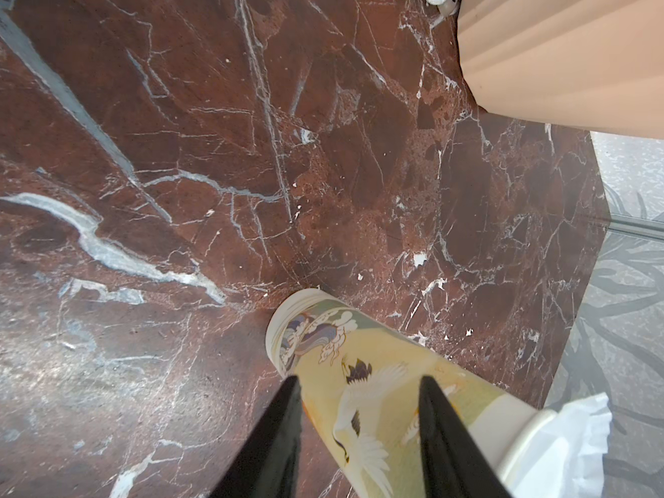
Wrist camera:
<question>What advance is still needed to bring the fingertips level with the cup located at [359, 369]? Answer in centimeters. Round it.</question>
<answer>about 6 cm</answer>
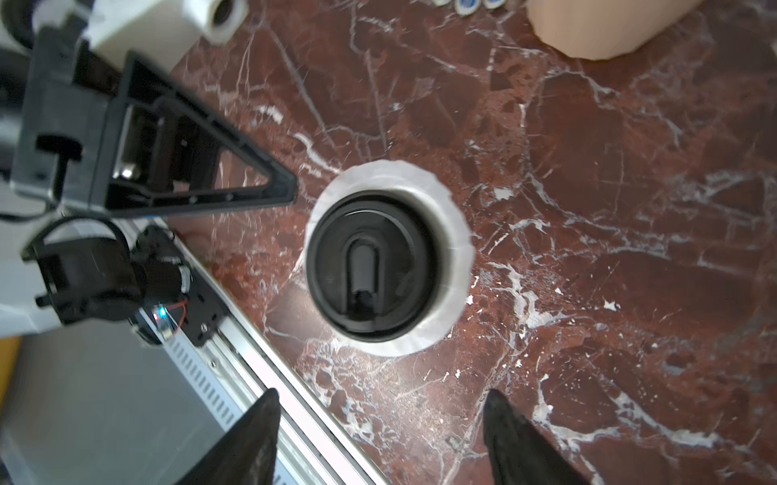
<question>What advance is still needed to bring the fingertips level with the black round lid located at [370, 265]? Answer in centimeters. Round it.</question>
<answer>about 7 cm</answer>
